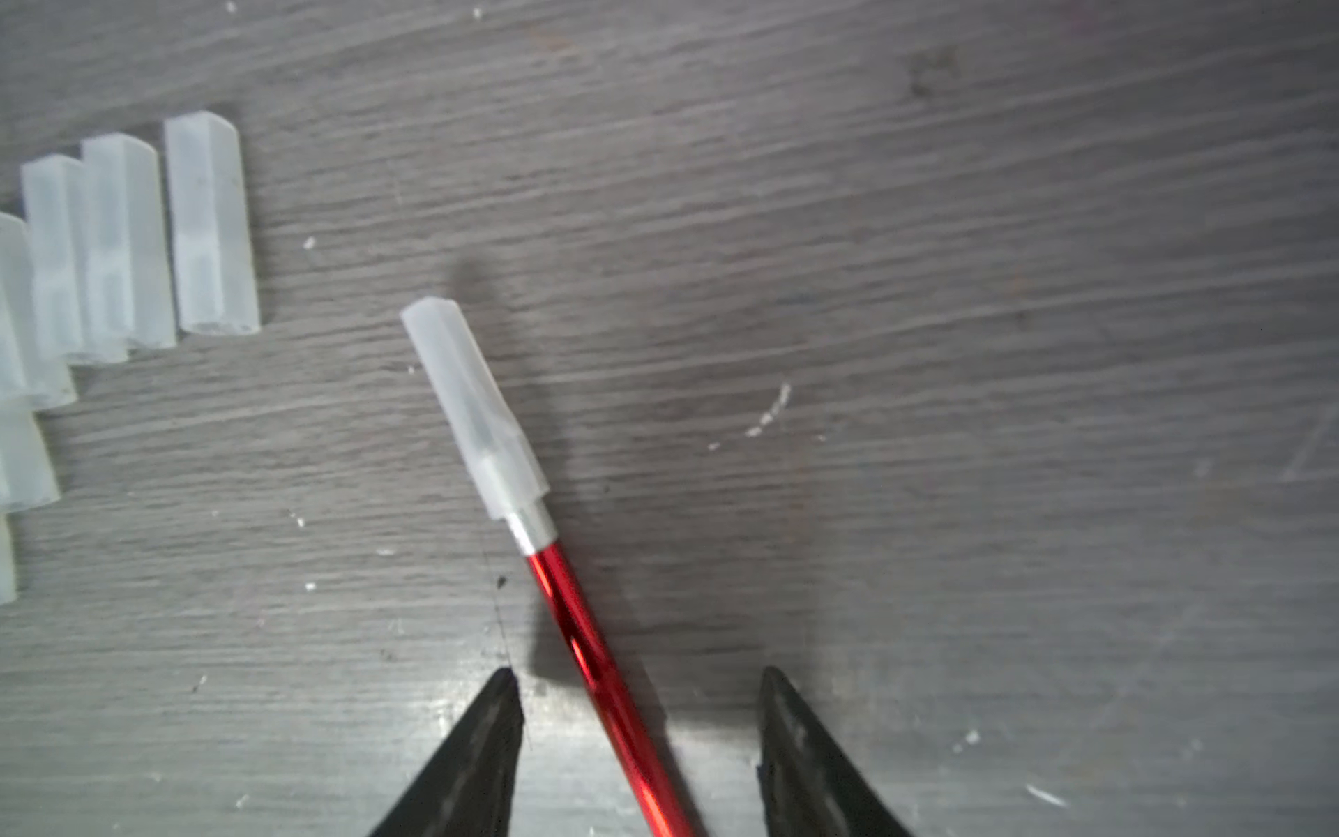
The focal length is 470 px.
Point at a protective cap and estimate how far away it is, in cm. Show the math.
Location: (490, 440)
Edge pixels: (425, 298), (523, 508)
Size in the image = √((523 − 425)² + (508 − 298)²) = 232 px
True size ≈ 4.4 cm
Depth = focal length × true size / size in the image = 470 × 4.4 / 232 = 8.9 cm
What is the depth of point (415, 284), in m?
0.099
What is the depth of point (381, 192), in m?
0.098
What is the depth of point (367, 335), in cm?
10.1
